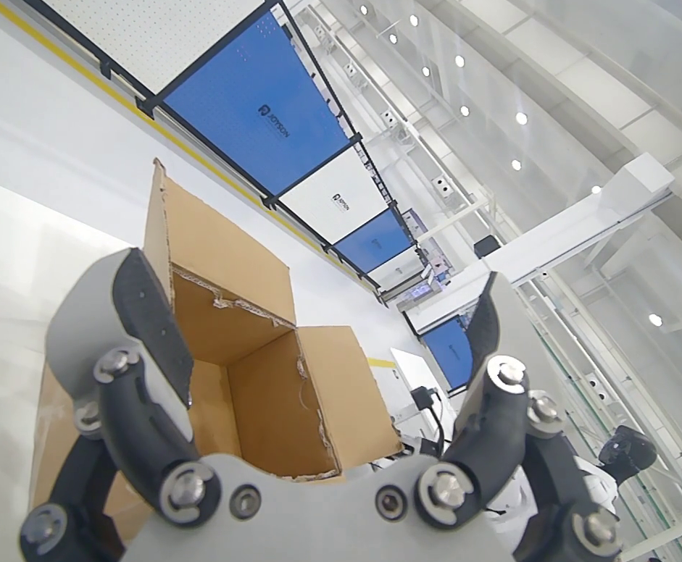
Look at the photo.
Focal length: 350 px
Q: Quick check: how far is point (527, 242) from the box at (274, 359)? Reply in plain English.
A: Roughly 25.2 feet in a straight line.
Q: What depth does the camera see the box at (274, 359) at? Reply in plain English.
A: That's 1.9 feet.
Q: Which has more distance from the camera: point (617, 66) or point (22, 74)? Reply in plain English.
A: Point (617, 66) sits farther back.
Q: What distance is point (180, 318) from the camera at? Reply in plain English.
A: Maybe 1.5 feet.
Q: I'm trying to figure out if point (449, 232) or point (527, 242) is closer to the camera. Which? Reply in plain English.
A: Point (527, 242), by the look of it.
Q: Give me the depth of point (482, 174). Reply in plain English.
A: Roughly 28.5 feet from the viewpoint.
